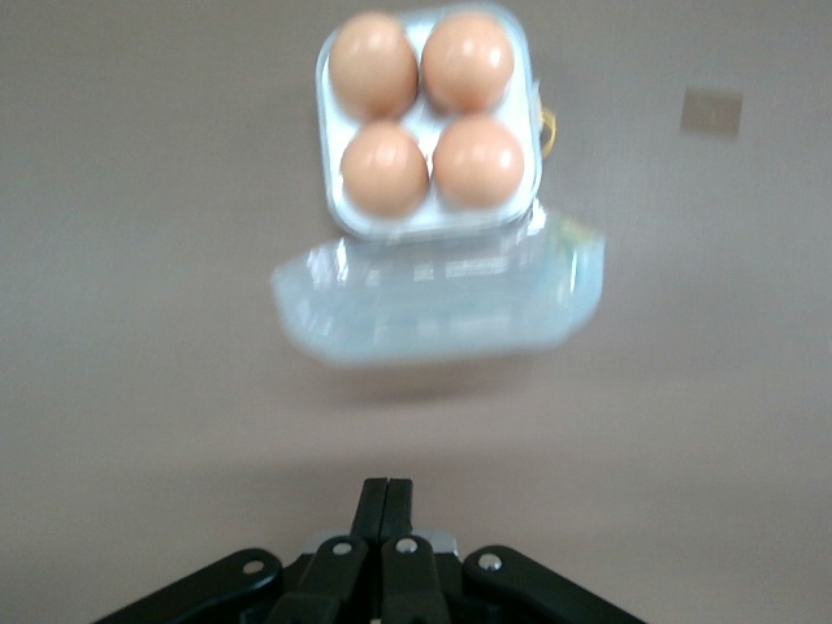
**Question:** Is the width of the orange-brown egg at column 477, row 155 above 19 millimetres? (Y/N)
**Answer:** Y

